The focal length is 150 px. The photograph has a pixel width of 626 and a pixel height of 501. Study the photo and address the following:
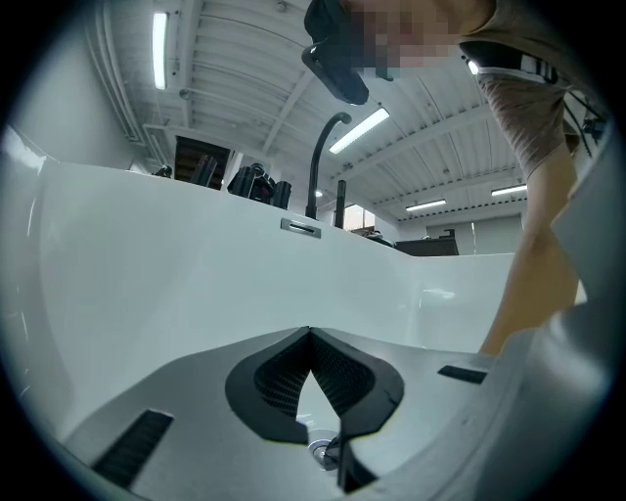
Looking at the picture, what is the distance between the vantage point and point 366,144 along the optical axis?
2.396 m

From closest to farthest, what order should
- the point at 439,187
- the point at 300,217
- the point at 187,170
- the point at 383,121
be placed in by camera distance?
the point at 300,217, the point at 383,121, the point at 187,170, the point at 439,187

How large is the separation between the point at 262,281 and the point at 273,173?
3.129 meters

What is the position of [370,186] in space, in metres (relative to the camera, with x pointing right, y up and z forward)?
(1.587, 1.804, 3.806)

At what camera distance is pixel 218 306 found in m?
0.242

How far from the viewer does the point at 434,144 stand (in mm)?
1911

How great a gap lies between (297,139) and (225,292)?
3199 mm

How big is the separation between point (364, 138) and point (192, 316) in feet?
10.528

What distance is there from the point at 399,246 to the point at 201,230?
1280 millimetres

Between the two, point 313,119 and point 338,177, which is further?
point 338,177

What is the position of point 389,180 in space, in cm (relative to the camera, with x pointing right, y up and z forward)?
(197.2, 181.9, 337.5)

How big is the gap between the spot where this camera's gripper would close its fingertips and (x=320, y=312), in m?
0.276

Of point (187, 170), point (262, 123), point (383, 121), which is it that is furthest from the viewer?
point (187, 170)

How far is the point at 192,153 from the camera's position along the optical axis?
2.393 m

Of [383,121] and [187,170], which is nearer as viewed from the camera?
[383,121]

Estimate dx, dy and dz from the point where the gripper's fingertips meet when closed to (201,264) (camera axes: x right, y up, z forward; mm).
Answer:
(-213, 27, 124)

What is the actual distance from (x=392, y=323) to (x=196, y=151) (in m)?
4.319

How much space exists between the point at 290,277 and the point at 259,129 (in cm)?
320.9

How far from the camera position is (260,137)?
2.455 m

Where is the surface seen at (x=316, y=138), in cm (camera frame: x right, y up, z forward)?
(5.5, 215.3, 243.6)

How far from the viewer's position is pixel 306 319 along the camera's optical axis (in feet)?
1.120

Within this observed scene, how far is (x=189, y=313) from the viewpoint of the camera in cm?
21.1

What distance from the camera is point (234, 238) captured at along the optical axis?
0.888ft

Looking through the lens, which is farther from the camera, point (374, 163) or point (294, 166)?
point (294, 166)

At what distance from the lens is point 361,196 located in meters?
4.366

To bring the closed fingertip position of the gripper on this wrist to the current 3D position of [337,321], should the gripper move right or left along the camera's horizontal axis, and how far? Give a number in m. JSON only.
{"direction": "right", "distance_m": 0.061}

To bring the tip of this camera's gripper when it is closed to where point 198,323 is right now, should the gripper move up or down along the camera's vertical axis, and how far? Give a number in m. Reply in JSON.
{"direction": "down", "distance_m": 0.082}
